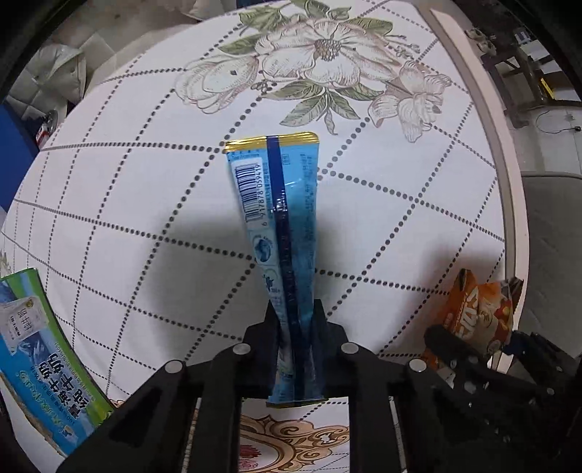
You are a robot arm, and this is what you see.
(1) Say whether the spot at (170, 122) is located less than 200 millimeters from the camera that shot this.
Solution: yes
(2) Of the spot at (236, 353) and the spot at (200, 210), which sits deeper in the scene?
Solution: the spot at (200, 210)
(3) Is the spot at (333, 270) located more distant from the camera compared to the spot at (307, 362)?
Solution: yes
